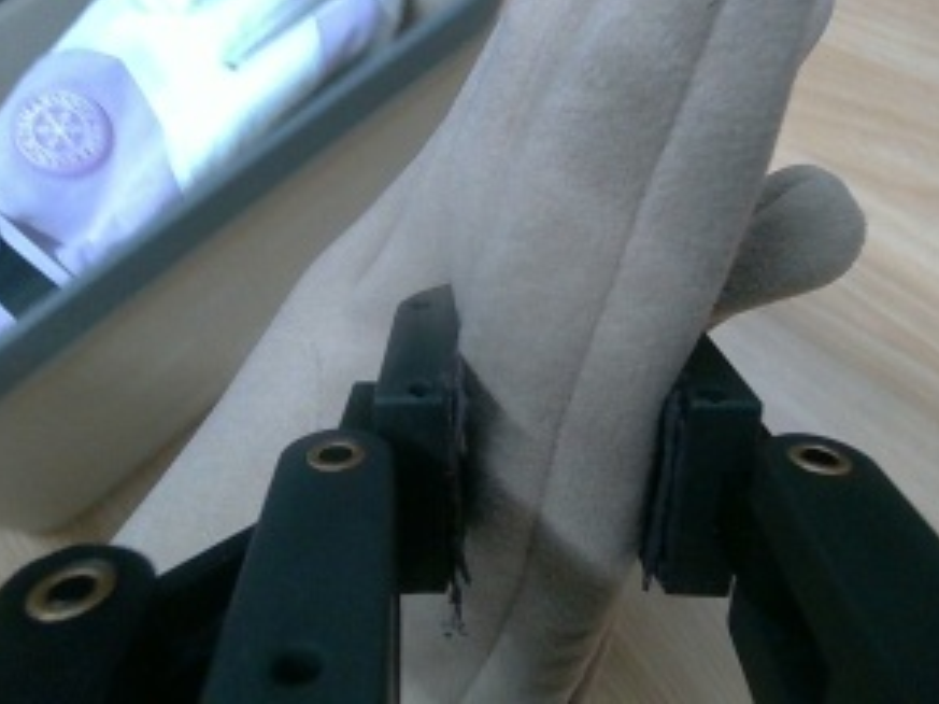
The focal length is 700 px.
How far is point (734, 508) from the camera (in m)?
0.08
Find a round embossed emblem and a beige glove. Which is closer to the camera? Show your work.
Round embossed emblem: pixel (62, 134), depth ~ 23.5 cm
Beige glove: pixel (585, 201), depth ~ 7.6 cm
Depths: 7.6 < 23.5
Answer: beige glove
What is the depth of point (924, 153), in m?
0.26
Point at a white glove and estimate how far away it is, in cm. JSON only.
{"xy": [243, 11], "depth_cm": 24.7}
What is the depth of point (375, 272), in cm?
12.7
